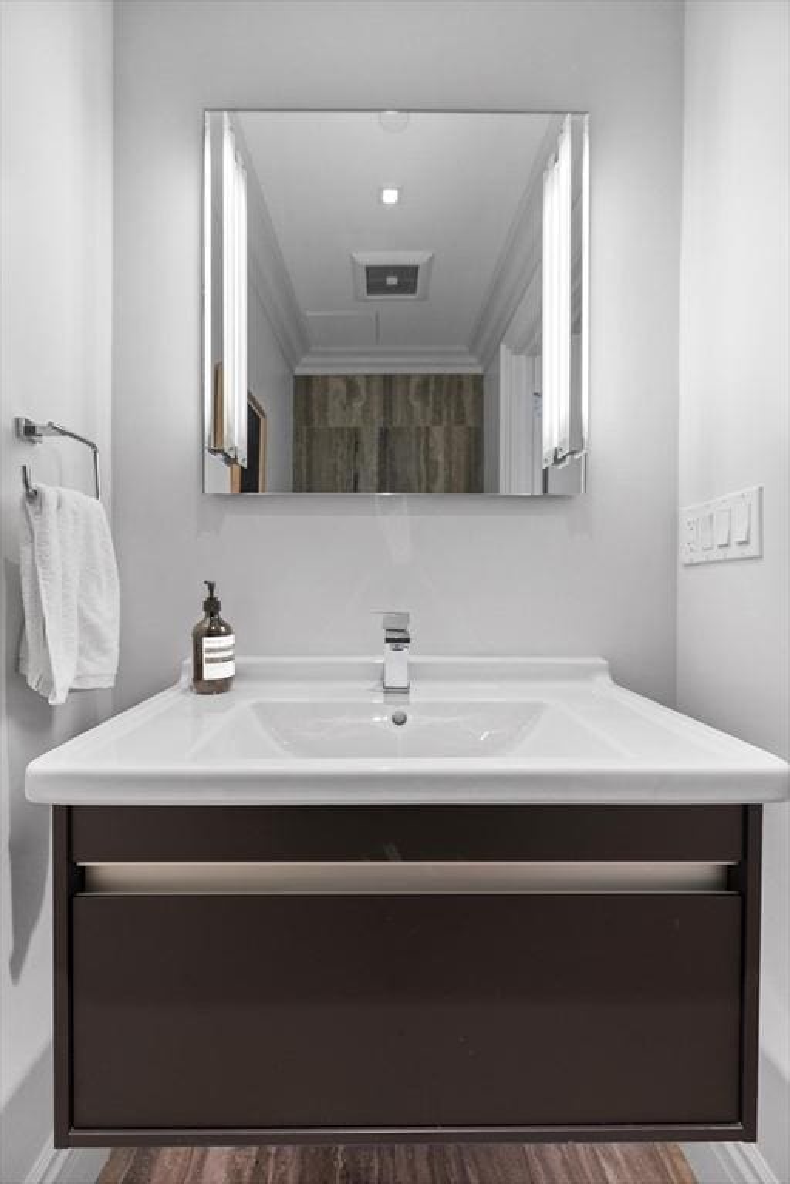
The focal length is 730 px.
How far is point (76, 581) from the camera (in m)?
1.100
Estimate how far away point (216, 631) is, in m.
1.298
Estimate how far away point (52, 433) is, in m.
1.099
